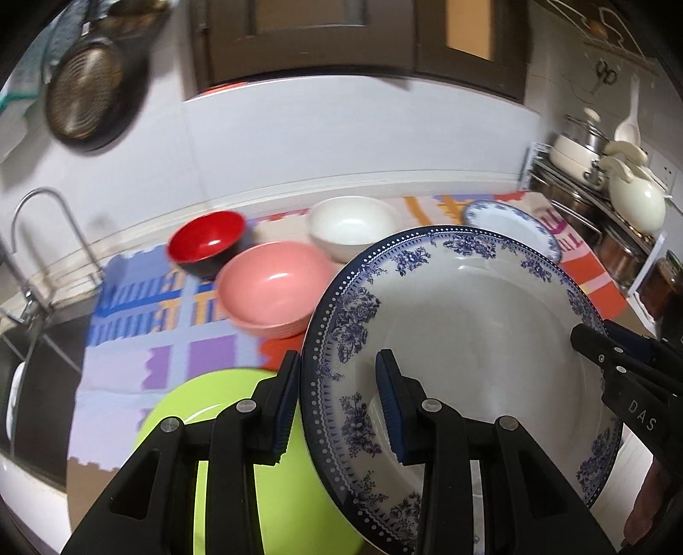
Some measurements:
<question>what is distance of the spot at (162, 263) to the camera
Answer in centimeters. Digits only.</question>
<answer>36.8</answer>
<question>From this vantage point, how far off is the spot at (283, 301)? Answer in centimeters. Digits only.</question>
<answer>29.6</answer>
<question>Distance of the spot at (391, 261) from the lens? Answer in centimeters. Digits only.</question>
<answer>14.6</answer>
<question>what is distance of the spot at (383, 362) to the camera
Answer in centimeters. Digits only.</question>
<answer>10.0</answer>
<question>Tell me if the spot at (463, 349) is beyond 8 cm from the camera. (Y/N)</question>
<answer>Y.</answer>
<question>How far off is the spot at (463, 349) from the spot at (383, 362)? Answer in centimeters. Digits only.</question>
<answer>5.9</answer>
